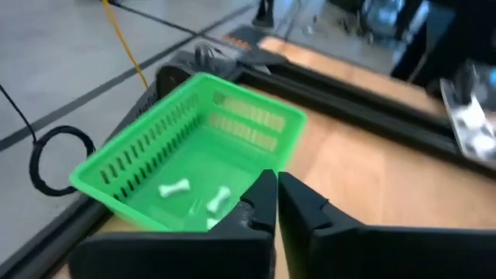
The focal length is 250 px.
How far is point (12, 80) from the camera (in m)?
1.493
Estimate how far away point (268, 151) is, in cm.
25.3
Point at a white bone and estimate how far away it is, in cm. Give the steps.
Pixel: (222, 196)
Endpoints: (209, 211), (228, 188)
Span in pixels = sqrt((228 - 209)**2 + (211 - 188)**2) = 30 px
Actual span ~ 2.6 cm
Distance from the camera = focal length * actual span / span in pixels = 250 * 2.6 / 30 = 21.7 cm
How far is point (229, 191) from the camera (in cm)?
21.8
